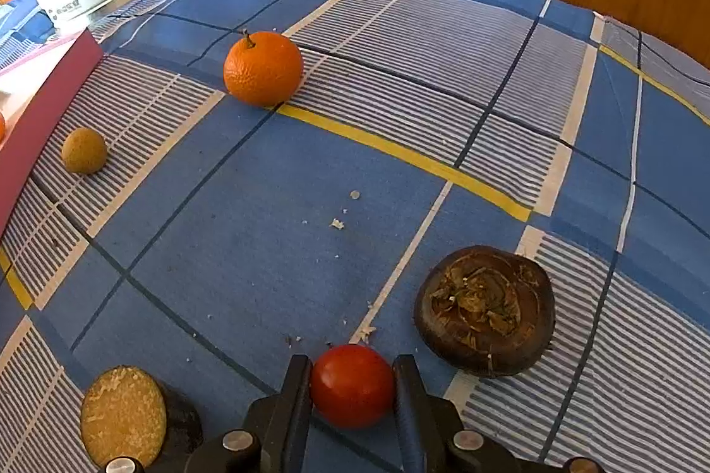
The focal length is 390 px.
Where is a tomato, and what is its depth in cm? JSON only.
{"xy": [352, 386], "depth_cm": 10.4}
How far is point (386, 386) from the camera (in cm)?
10.7
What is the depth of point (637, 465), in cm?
10.0
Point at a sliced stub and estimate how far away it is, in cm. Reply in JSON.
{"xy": [126, 416], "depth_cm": 9.8}
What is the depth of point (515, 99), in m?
0.174
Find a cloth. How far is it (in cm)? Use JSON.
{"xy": [676, 176], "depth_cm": 14.8}
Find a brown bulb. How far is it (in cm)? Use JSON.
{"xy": [486, 312], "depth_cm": 10.9}
